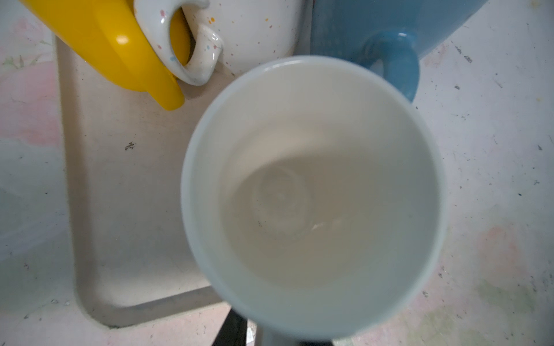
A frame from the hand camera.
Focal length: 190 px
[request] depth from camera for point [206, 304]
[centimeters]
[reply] Somewhere near 15.0 centimeters.
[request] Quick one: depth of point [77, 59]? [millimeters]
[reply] Approximately 171 millimeters.
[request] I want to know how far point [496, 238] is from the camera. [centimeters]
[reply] Somewhere near 16.8 centimeters.
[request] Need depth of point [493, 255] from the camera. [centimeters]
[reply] Around 16.6 centimeters.
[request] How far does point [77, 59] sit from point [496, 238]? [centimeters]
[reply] About 39.3 centimeters apart.
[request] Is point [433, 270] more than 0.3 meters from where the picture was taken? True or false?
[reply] False.
